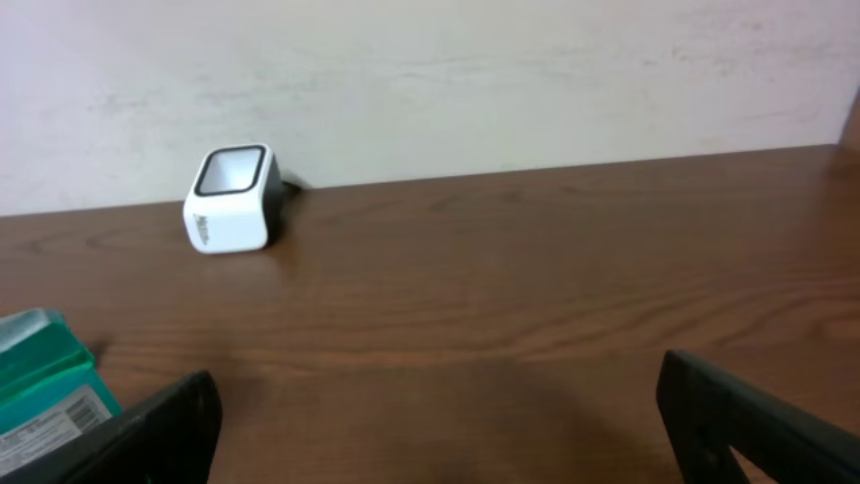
Q1. Which direction, left or right, aligns the end effector with the teal packet?
A1. left

Q2. depth of the teal packet
Use centimeters.
A2. 19.4

Q3. Up or down in my own frame, to aim at the teal packet?
A3. down

